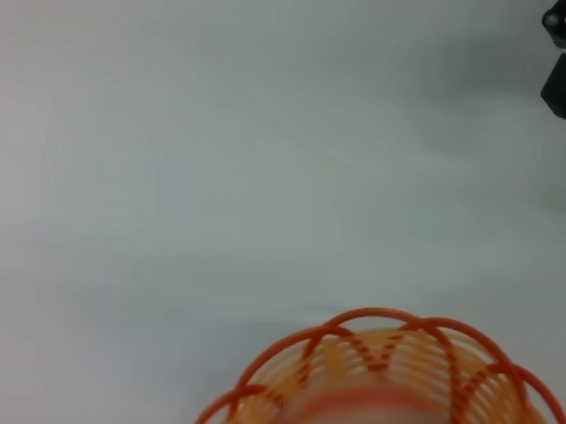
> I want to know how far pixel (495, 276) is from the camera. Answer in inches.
13.5 inches, roughly.
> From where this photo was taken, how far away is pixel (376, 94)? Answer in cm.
Looks like 42.6 centimetres.
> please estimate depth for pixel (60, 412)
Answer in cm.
It's roughly 31.8 centimetres from the lens.
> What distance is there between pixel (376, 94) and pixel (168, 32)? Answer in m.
Around 0.133 metres.
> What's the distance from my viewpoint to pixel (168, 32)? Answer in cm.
I'd estimate 47.6 centimetres.
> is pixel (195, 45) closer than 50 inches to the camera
yes
